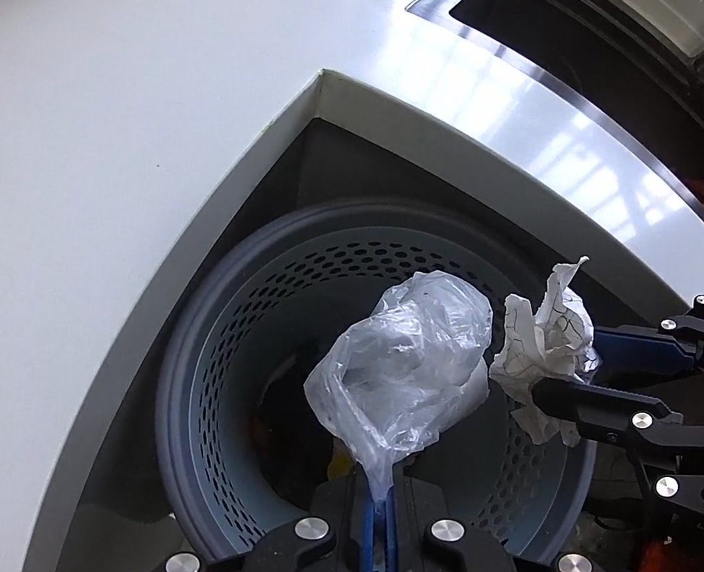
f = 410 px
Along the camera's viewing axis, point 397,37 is 21 centimetres out.
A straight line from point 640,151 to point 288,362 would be 39 centimetres long.
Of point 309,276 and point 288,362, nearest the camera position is point 309,276.
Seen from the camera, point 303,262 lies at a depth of 26 centimetres.
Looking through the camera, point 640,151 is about 23 centimetres away.
